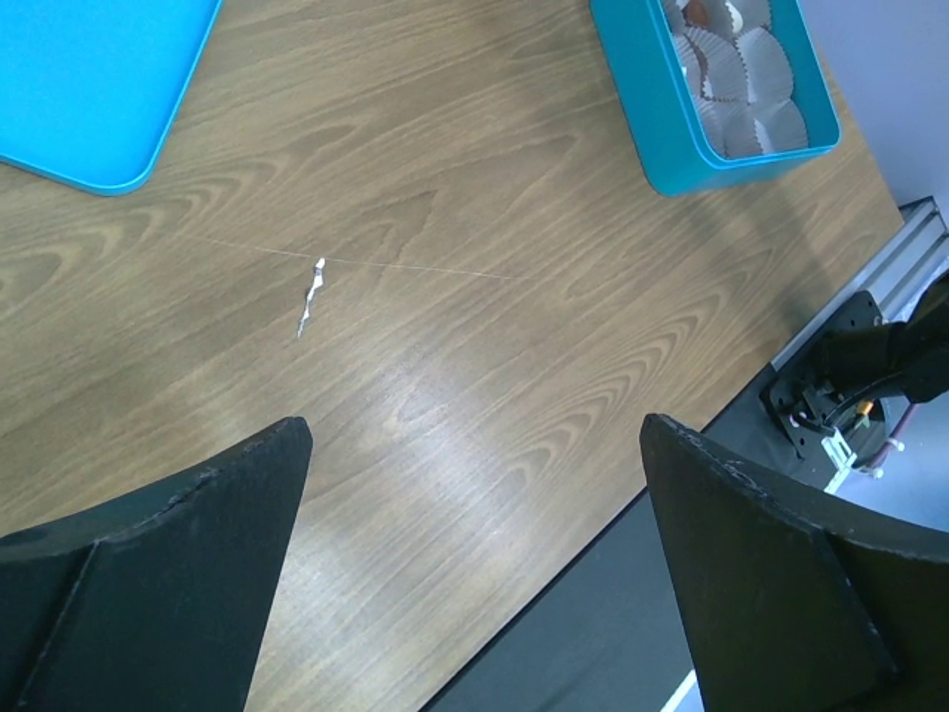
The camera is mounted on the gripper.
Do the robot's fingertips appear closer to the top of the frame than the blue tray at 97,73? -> No.
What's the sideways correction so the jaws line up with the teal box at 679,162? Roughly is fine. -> Right by 15 cm.
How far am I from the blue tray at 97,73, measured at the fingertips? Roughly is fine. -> Approximately 29 cm.
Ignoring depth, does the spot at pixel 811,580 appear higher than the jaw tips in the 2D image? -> No.
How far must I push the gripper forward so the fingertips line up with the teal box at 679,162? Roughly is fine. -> Approximately 30 cm.
